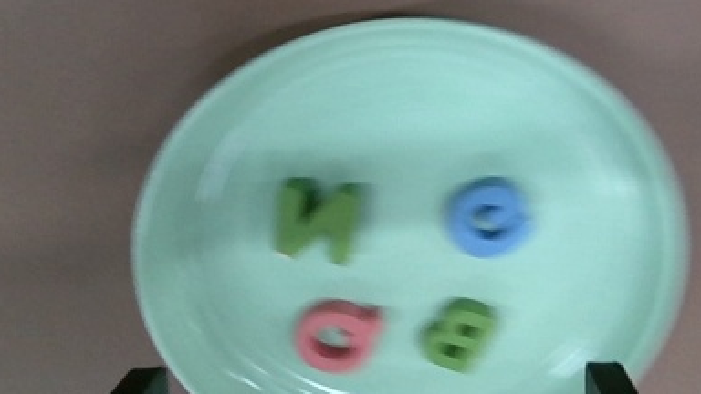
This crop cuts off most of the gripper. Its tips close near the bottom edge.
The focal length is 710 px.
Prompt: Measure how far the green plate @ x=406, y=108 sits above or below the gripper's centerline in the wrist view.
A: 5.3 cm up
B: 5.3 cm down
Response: A: 5.3 cm up

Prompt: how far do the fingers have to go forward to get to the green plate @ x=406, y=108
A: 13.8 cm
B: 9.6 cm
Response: B: 9.6 cm

